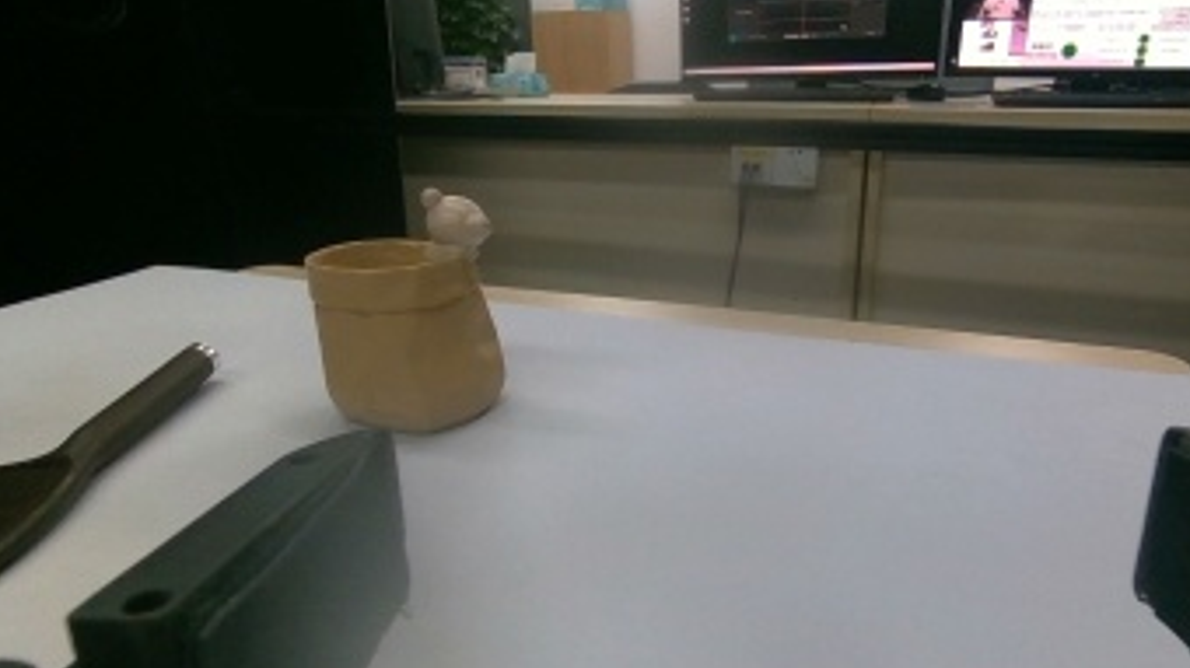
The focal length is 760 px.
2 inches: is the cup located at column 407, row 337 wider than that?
Yes
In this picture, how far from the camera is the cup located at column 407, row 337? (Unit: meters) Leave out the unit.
0.334
